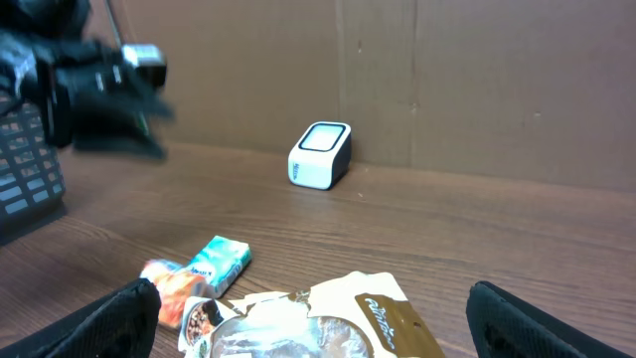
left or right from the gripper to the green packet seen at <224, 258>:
left
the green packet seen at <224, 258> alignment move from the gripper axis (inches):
left by 4; down by 7
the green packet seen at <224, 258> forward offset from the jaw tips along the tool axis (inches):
9
